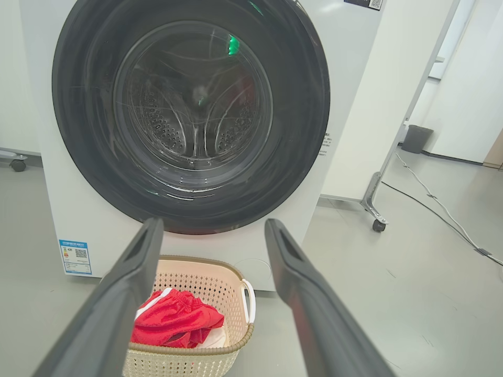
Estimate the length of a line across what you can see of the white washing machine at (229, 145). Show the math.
Actual size ~ 55.6 cm
Edge pixels: (40, 145), (336, 145)
Size in pixels = 336 - 40 = 296 px
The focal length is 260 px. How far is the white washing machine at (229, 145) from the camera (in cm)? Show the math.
Distance = focal length * actual size / size in pixels = 260 * 55.6 / 296 = 48.8 cm
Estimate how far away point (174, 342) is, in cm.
44.7
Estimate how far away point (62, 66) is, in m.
0.379
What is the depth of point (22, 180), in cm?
91.1
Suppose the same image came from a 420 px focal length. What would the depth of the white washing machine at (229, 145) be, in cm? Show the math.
Distance = focal length * actual size / size in pixels = 420 * 55.6 / 296 = 78.9 cm
